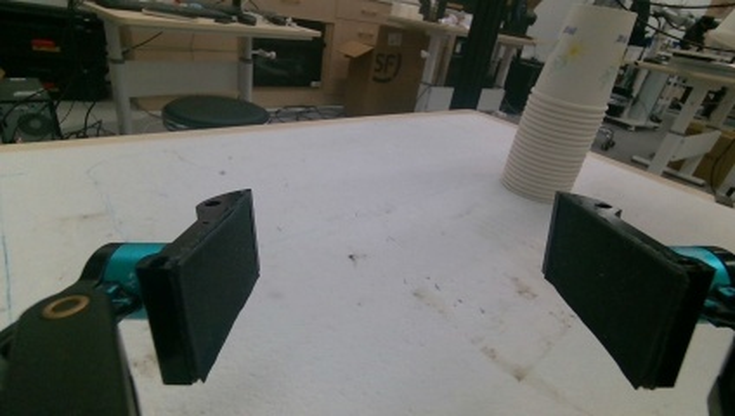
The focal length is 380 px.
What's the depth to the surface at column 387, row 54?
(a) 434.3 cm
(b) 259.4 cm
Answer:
b
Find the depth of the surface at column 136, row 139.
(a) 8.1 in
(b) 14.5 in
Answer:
b
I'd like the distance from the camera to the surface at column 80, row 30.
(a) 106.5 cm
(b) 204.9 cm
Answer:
b
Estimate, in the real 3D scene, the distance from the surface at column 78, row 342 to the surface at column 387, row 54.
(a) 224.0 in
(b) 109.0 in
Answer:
b
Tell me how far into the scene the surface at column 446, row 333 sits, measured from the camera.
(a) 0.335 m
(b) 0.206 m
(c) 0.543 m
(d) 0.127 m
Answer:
b
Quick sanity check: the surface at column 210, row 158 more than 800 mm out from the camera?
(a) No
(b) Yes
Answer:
a
